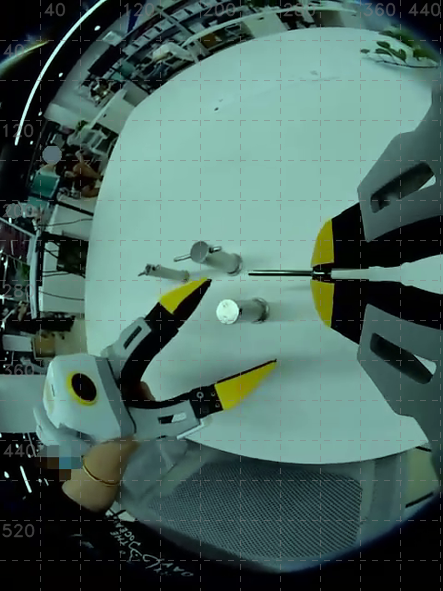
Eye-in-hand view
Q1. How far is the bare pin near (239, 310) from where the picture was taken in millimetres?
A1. 141 millimeters

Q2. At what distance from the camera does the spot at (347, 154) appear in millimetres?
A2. 159 millimeters

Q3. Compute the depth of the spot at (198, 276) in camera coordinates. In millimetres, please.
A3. 245 millimeters

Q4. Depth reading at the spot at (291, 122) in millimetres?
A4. 197 millimeters

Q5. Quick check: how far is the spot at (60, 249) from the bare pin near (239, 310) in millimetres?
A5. 2214 millimeters

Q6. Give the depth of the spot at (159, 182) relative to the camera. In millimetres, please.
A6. 323 millimeters

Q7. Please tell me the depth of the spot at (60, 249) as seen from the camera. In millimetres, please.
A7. 1475 millimeters

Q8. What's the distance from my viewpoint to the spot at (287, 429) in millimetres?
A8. 164 millimeters

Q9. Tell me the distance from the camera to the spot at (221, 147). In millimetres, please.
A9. 255 millimeters

